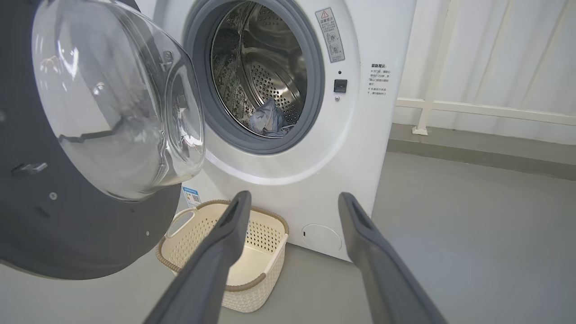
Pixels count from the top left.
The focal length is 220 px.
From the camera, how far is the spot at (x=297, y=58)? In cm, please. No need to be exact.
66

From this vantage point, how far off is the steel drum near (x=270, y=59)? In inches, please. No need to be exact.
27

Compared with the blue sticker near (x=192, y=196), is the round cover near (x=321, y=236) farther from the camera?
No

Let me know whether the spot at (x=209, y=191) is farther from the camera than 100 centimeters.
No

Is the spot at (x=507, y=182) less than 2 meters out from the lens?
Yes

